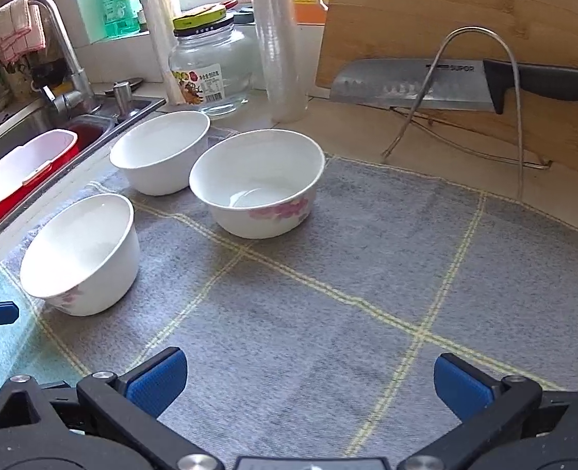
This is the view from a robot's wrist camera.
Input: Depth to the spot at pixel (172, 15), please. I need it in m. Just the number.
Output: 0.483
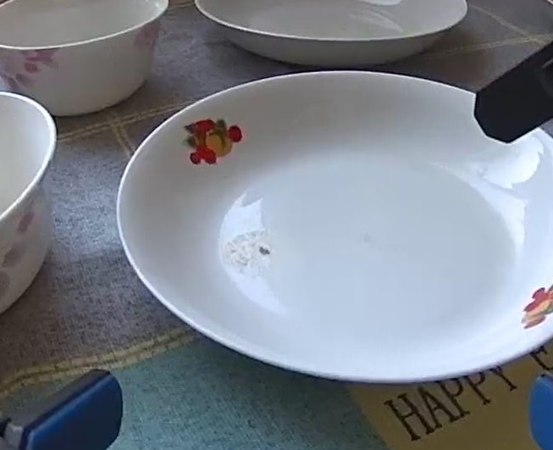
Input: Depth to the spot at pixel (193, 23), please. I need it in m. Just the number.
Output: 0.442
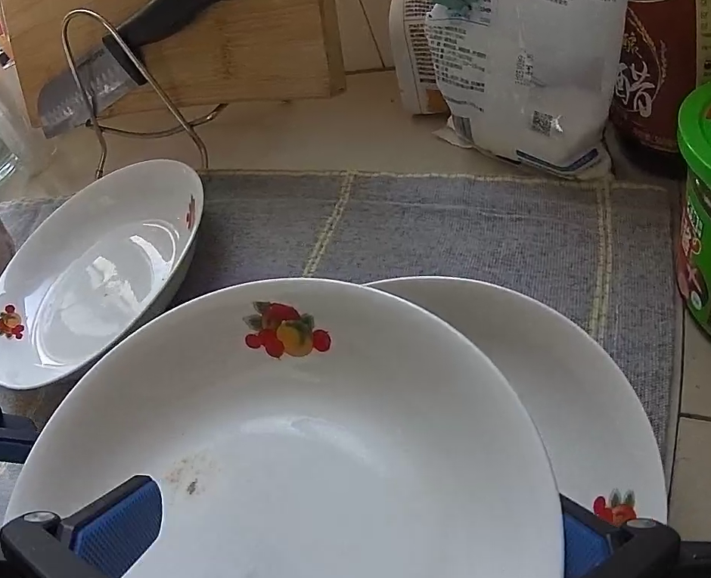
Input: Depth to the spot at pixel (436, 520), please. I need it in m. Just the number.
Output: 0.132
